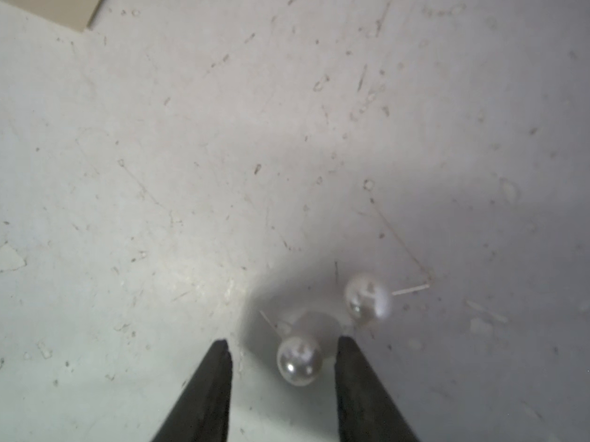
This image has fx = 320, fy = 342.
Robot, how far are your fingertips from the earrings at pixel (x=299, y=360) in inches? Format: JSON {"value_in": 0.3}
